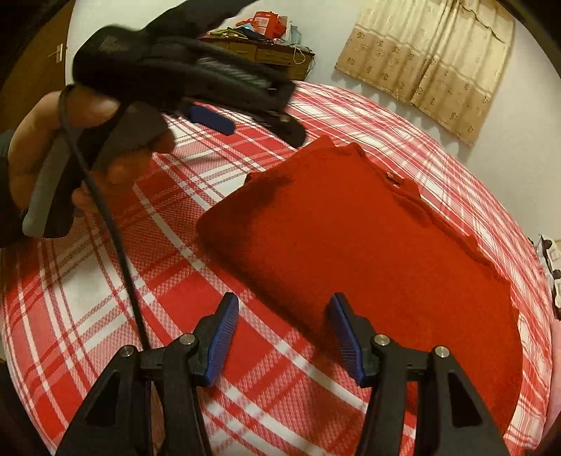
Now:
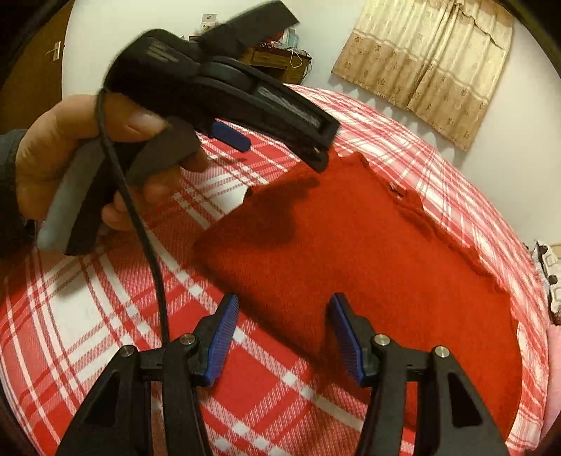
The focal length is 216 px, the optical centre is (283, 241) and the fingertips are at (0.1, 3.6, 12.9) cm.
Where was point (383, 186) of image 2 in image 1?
[379, 175]
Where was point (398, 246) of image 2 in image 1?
[396, 233]
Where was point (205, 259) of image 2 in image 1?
[208, 237]
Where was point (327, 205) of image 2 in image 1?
[323, 192]
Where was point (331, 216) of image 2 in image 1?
[327, 204]
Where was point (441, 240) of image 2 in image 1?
[438, 228]
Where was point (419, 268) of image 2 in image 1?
[418, 255]
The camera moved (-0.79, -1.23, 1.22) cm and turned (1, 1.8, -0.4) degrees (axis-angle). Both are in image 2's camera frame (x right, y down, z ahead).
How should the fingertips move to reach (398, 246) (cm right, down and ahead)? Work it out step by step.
In image 1: (396, 233)
Lens distortion: too large to triangulate
Estimated depth: about 17.7 cm
Right of the camera: about 10.5 cm
Down from the camera: about 0.4 cm
Offset = (right, down, depth) - fingertips = (10.5, 0.4, 17.7) - (0.1, 3.6, 12.9) = (10.4, -3.2, 4.8) cm
If I closed now, would that point be between the fingertips? no
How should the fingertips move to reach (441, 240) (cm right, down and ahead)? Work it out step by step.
In image 1: (438, 228)
Lens distortion: too large to triangulate
Estimated depth: about 22.4 cm
Right of the camera: about 20.4 cm
Down from the camera: about -0.1 cm
Offset = (right, down, depth) - fingertips = (20.4, -0.1, 22.4) - (0.1, 3.6, 12.9) = (20.3, -3.7, 9.5) cm
If I closed now, would that point be between the fingertips? no
